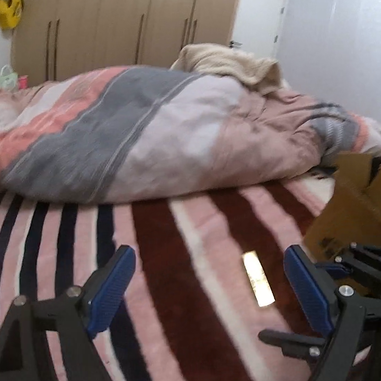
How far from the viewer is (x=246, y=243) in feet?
1.087

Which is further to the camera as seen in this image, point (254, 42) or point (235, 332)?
point (254, 42)

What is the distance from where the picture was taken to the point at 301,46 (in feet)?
6.415

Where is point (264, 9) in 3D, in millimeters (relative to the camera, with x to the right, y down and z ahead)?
(908, -2408, 1950)

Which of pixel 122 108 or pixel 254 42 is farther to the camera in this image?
pixel 254 42

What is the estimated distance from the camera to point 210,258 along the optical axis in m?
0.305

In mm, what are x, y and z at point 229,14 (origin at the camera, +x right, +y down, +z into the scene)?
(327, -1715, 1549)

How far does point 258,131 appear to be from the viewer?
0.485 m

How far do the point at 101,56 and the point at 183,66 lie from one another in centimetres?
127.7

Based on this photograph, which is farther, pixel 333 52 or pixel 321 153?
pixel 333 52

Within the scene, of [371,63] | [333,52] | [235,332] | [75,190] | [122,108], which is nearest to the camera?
[235,332]

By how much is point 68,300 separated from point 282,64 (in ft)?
10.380

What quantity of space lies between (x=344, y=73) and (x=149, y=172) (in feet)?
7.583

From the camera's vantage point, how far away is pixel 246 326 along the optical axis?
0.735 feet

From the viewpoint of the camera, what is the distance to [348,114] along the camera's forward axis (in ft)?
1.931

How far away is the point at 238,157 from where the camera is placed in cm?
41.2

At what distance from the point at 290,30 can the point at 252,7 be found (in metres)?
0.586

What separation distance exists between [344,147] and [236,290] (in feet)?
1.712

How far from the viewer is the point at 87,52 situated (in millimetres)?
1424

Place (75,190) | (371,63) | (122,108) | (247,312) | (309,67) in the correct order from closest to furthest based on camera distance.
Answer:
1. (247,312)
2. (75,190)
3. (122,108)
4. (371,63)
5. (309,67)

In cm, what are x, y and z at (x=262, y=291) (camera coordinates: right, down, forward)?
(9.7, 14.2, 26.1)

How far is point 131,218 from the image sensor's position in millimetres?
359

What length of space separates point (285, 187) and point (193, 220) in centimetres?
25.1
